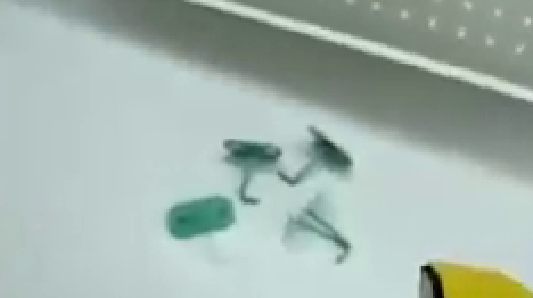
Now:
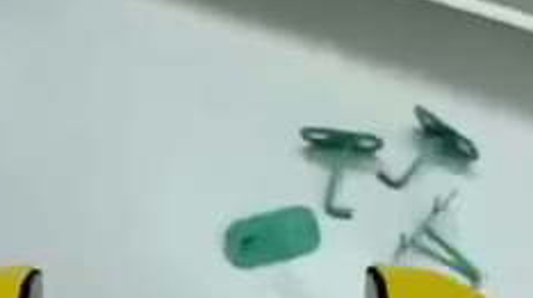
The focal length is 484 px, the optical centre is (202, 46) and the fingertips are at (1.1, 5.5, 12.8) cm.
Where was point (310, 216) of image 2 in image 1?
[228, 203]
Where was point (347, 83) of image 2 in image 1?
[259, 107]
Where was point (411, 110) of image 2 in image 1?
[305, 128]
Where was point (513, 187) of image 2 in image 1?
[380, 185]
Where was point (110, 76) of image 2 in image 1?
[78, 100]
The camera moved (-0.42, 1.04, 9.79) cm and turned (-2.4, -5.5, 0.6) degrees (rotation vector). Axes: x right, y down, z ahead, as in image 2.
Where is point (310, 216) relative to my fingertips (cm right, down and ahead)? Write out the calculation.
Match in image 1: (228, 203)
Lens distortion: too large to triangulate
Estimated depth ≈ 21.5 cm
Right of the camera ≈ 5.1 cm
Down from the camera ≈ 8.1 cm
Offset = (right, down, depth) - fingertips = (5.1, 8.1, 21.5) - (1.1, 5.5, 12.8) = (4.0, 2.6, 8.7) cm
If I closed now, would that point be between the fingertips? no
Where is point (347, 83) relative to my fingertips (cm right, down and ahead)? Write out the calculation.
Match in image 1: (259, 107)
Lens distortion: too large to triangulate
Estimated depth ≈ 28.3 cm
Right of the camera ≈ 8.8 cm
Down from the camera ≈ 2.2 cm
Offset = (right, down, depth) - fingertips = (8.8, 2.2, 28.3) - (1.1, 5.5, 12.8) = (7.7, -3.3, 15.5) cm
If I closed now, would that point be between the fingertips? no
